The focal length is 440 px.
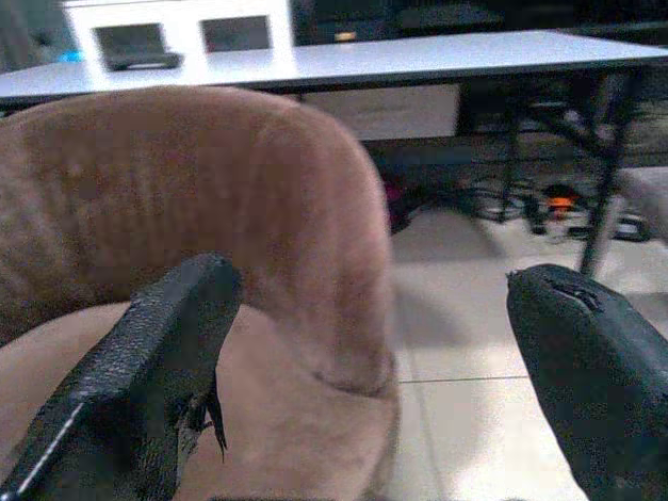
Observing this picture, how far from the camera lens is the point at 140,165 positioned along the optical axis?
2.495ft

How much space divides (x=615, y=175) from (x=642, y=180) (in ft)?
0.261

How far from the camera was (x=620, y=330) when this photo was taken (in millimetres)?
69

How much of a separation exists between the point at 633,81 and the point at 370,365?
0.851 metres

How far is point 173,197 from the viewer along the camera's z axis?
75.7 centimetres

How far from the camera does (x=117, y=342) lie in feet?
0.213

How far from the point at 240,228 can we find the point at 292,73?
15.21 inches

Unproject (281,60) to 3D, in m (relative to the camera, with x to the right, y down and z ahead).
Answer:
(-0.135, -0.488, 1.106)

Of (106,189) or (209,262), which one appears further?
(106,189)

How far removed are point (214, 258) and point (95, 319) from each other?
0.806 meters

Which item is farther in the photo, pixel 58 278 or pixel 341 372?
pixel 58 278

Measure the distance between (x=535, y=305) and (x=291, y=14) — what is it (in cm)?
157.6

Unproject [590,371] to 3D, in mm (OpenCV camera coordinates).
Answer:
(42, 20, 71)

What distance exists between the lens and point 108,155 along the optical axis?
763 mm

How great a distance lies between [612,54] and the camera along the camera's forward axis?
0.896 metres

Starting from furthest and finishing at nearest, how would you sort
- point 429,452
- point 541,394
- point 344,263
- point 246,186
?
point 429,452 → point 246,186 → point 344,263 → point 541,394

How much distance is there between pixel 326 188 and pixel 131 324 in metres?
0.540

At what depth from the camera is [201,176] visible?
743mm

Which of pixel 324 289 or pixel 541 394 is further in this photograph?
pixel 324 289

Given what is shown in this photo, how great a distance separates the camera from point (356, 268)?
1.777 feet

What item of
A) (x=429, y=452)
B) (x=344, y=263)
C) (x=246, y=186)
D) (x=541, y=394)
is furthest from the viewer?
(x=429, y=452)

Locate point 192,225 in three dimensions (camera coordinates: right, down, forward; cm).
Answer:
(-24.8, -4.4, 75.9)

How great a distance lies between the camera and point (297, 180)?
638mm
